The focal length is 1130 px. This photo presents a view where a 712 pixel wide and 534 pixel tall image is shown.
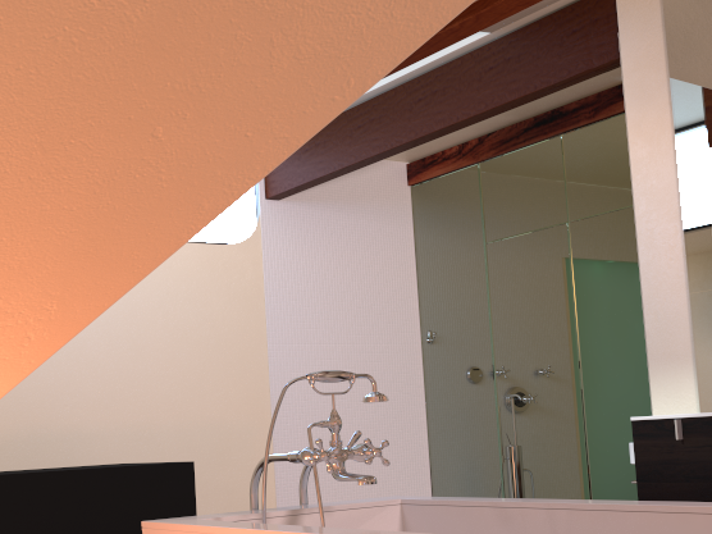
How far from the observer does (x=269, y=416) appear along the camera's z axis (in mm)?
6294

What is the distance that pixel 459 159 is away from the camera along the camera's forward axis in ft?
22.0

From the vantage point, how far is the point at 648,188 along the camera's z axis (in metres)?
4.10

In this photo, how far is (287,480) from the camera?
248 inches

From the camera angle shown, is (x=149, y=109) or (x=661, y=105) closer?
(x=149, y=109)

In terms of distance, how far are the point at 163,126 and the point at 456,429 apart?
5.28m

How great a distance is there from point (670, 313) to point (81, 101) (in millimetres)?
2932

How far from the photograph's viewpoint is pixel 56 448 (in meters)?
5.63

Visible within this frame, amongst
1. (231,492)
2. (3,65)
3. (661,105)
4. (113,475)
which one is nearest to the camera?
(3,65)

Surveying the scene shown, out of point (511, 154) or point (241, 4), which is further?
point (511, 154)

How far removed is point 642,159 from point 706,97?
0.35 m

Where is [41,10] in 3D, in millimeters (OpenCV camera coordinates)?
(-353, -288, 1339)

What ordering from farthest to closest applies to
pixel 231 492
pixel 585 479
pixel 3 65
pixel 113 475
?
pixel 231 492, pixel 585 479, pixel 113 475, pixel 3 65

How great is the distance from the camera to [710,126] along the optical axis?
3.87 meters

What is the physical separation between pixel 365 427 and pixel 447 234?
124 centimetres

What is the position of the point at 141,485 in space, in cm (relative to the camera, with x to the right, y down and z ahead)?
(-87, 90, 466)

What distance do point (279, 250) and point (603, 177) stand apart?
6.22 ft

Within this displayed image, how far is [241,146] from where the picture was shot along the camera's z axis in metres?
1.62

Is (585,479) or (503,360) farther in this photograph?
(503,360)

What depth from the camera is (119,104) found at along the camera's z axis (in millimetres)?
1487

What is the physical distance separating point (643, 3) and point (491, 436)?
9.55 ft

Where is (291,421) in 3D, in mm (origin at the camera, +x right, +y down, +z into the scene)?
(-361, 870, 6361)

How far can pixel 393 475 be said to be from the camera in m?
6.68
